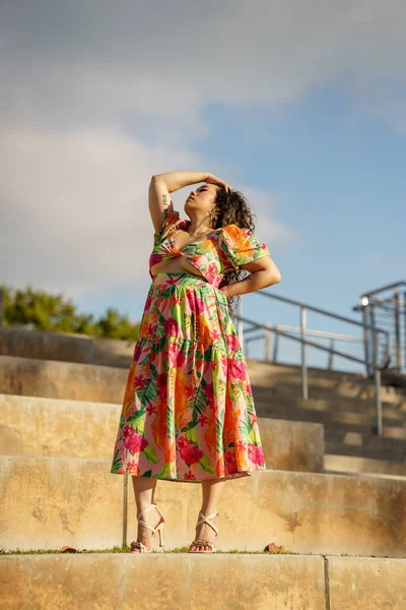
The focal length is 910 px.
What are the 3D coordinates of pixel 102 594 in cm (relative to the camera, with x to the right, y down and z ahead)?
(-35, 100, 316)

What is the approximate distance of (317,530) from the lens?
4.88 meters

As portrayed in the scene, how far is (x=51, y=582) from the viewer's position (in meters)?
3.08

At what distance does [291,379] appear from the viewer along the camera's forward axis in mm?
9289

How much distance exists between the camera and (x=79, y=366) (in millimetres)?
5969

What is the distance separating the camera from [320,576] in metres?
3.68

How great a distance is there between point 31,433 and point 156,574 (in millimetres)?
1687

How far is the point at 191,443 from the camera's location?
3707 mm

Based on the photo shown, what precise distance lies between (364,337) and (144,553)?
7931 millimetres

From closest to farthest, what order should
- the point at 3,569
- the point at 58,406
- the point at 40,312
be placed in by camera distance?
the point at 3,569 → the point at 58,406 → the point at 40,312

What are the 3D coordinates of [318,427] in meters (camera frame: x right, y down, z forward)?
(0.74, 0.79, 5.90)

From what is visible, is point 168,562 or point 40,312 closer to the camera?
point 168,562

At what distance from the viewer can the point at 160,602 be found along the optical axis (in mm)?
3270

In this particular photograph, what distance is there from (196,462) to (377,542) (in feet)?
5.92

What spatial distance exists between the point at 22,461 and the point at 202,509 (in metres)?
0.84

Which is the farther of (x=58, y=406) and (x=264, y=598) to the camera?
(x=58, y=406)

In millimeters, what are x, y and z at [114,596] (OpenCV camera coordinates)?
(-309, 1011, 3176)

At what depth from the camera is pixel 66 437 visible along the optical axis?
191 inches

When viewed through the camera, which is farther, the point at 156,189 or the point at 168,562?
the point at 156,189

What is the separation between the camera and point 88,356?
7.54 metres

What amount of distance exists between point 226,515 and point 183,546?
0.32m

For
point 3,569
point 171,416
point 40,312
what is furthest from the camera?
point 40,312

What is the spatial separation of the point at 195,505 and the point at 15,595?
1586 millimetres
